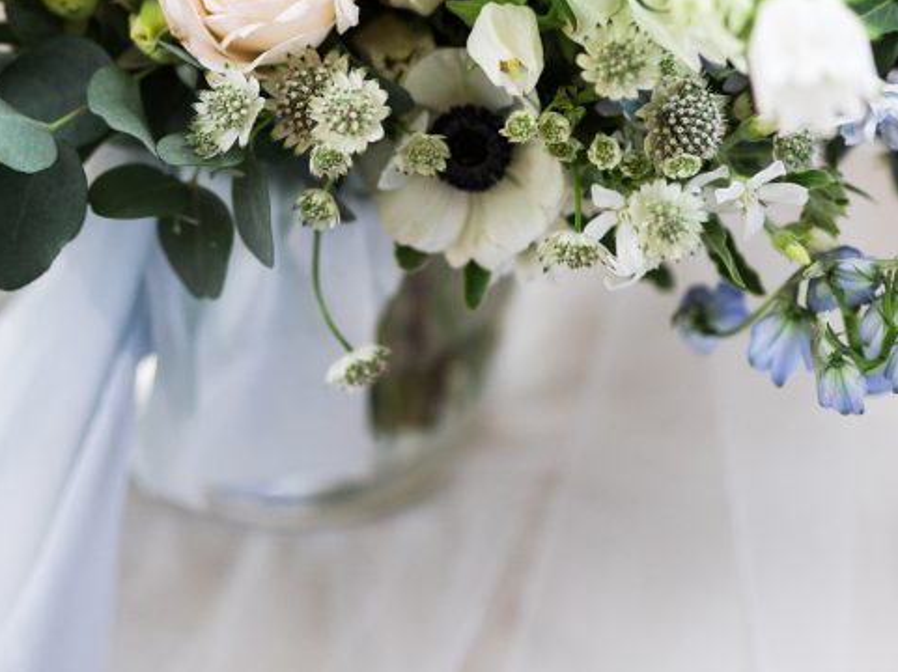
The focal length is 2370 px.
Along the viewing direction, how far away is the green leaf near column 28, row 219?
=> 61.8 centimetres
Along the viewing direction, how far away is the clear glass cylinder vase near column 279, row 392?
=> 74.8 centimetres
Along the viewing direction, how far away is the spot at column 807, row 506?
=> 78.7 centimetres
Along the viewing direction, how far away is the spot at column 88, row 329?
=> 71.1 centimetres
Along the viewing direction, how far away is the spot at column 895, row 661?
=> 73.2 centimetres
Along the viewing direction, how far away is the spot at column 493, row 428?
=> 83.6 centimetres
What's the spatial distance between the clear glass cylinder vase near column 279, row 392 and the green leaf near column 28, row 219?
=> 15.9 centimetres
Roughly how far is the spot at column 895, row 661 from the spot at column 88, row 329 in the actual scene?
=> 27.0 centimetres
